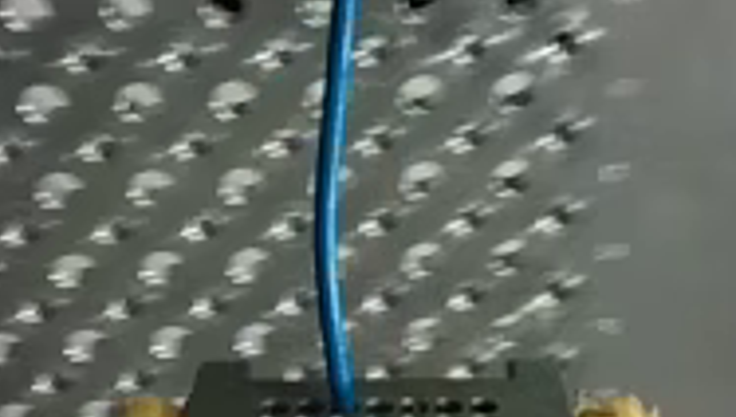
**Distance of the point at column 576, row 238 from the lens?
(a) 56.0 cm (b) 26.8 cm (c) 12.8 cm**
b

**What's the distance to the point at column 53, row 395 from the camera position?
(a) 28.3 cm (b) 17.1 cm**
a

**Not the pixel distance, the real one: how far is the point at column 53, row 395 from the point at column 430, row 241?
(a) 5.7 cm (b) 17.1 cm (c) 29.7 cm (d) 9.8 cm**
d

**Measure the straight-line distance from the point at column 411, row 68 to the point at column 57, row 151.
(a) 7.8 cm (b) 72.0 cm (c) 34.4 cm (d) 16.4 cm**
a

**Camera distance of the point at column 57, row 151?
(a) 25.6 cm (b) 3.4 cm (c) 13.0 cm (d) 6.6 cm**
a

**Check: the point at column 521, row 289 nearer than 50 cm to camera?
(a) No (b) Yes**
b

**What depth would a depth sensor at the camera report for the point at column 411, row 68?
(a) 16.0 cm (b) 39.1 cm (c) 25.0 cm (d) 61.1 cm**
c

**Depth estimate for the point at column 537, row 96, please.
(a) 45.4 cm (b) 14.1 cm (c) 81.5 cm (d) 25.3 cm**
d

